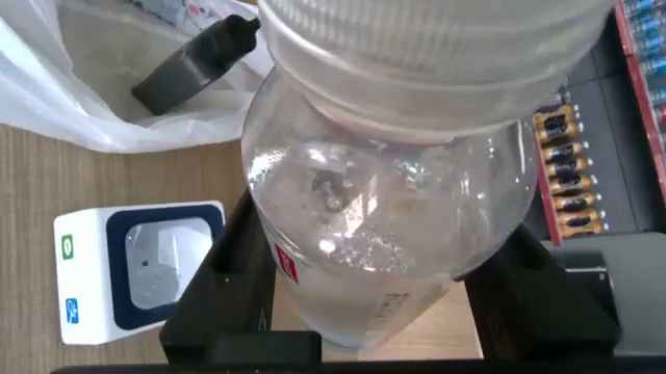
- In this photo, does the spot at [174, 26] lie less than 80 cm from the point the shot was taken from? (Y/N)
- Y
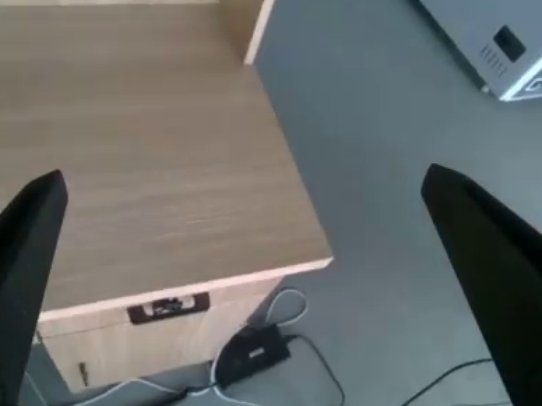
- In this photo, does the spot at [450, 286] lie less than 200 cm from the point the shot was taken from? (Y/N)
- Y
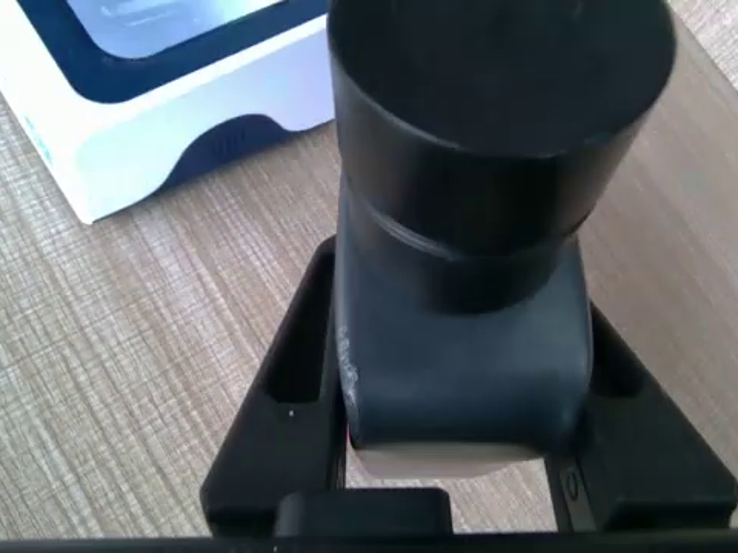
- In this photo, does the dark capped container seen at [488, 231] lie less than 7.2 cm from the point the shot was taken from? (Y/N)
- Y
